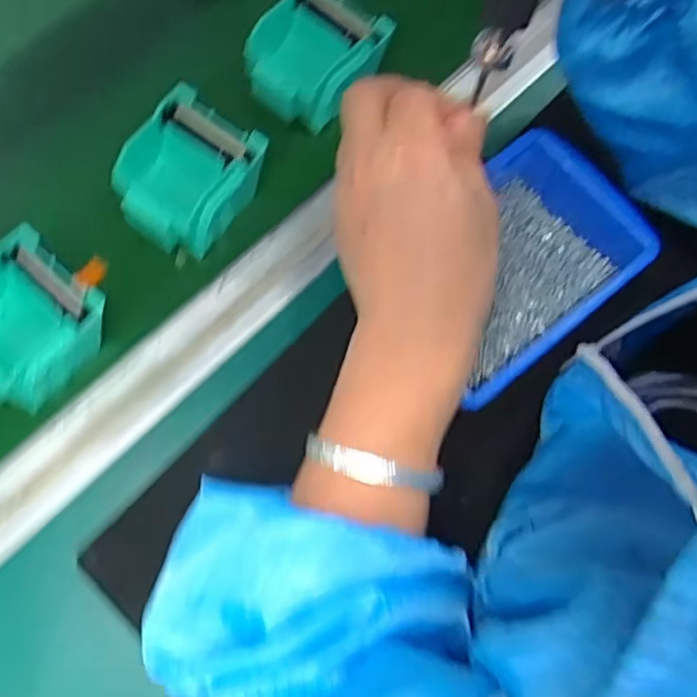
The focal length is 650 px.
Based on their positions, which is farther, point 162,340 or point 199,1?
point 199,1

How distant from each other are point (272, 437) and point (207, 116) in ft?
0.672

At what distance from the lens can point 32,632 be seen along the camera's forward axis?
347mm

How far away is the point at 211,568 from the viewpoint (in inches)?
10.43

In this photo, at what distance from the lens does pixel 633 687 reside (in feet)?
0.481

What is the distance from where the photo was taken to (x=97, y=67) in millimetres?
450

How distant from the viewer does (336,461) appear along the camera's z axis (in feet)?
0.924

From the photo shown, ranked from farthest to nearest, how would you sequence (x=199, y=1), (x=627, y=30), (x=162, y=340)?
(x=199, y=1) → (x=162, y=340) → (x=627, y=30)

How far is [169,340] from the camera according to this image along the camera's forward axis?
390mm

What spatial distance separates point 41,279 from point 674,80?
0.339 m

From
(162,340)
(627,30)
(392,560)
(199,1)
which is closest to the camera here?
(392,560)

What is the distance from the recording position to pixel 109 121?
45.7cm

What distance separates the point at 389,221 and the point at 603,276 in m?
0.169

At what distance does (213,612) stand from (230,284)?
0.206 m

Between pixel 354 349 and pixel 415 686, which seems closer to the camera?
pixel 415 686

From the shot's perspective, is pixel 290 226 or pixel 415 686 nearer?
pixel 415 686

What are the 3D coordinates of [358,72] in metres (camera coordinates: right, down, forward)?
(0.006, -0.180, 0.426)

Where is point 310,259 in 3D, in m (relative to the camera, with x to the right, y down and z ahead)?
(-0.024, -0.056, 0.409)

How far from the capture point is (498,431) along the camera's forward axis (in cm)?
38.6

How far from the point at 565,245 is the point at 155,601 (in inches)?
11.72

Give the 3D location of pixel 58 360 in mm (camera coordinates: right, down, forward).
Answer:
(-164, 7, 360)

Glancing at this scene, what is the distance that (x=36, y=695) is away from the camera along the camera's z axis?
0.340m

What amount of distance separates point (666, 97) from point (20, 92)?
385 mm
